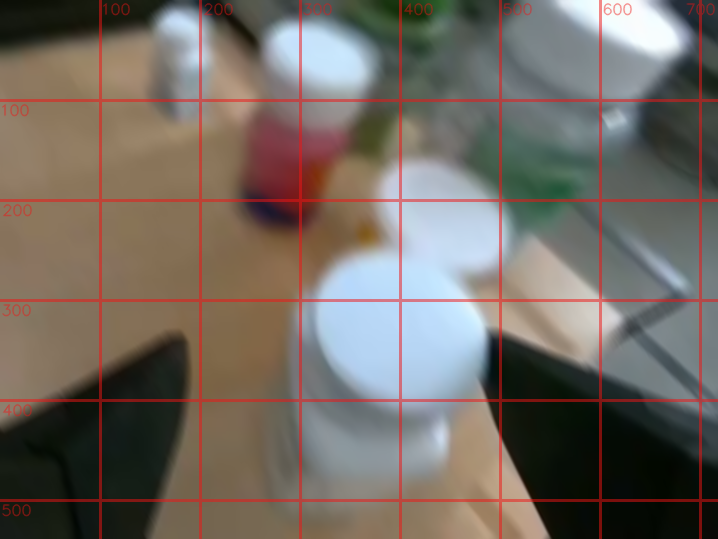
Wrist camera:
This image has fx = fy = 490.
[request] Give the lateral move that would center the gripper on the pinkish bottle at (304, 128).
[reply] 0.3 inches to the left.
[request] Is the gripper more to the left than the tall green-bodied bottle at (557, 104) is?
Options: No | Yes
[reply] Yes
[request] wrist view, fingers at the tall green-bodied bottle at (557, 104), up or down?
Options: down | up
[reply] up
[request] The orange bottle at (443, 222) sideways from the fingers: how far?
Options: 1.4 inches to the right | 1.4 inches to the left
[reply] 1.4 inches to the right
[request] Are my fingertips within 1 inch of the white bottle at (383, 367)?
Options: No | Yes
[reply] Yes
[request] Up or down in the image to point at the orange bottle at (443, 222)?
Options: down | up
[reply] up
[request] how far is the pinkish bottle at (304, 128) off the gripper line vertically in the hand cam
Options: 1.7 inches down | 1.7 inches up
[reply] 1.7 inches up
